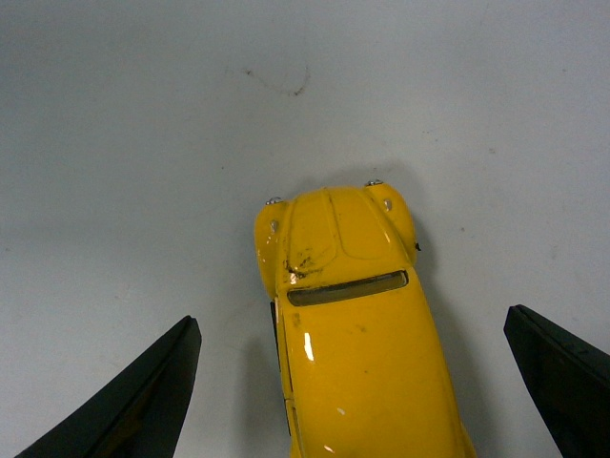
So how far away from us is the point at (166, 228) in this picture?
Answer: Around 13.4 cm.
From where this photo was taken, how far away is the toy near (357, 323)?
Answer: About 9.2 cm.
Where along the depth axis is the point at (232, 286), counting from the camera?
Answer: Looks like 12.8 cm.
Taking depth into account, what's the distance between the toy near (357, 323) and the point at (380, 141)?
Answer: Roughly 8.8 cm.
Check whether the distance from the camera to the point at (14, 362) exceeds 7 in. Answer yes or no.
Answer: no
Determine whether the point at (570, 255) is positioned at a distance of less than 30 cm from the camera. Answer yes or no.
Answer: yes
